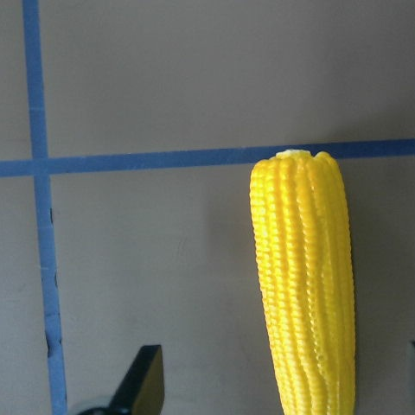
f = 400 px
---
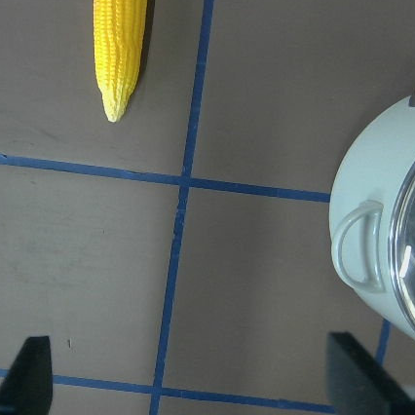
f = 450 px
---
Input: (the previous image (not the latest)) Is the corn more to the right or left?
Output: Right
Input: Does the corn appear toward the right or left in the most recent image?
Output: Left
